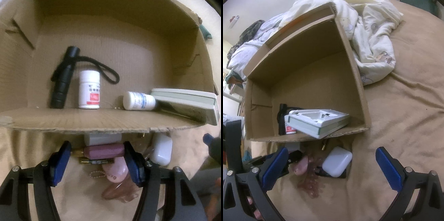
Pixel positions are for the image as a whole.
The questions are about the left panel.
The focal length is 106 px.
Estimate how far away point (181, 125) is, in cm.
7.3
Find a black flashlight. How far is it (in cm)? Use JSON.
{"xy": [64, 79], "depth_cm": 12.2}
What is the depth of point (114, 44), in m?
0.15
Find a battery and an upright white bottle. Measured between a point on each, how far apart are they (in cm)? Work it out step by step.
Battery: pixel (96, 162), depth ≈ 12.1 cm
Upright white bottle: pixel (89, 90), depth ≈ 12.3 cm
Gap across the image ≈ 8.8 cm
Depth gap = 12.3 − 12.1 = 0.2 cm
Straight-line distance = √(gap across the image² + depth gap²) = √(8.8² + 0.2²) = 8.8 cm
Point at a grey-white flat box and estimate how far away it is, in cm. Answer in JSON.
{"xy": [185, 101], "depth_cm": 9.2}
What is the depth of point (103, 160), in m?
0.12
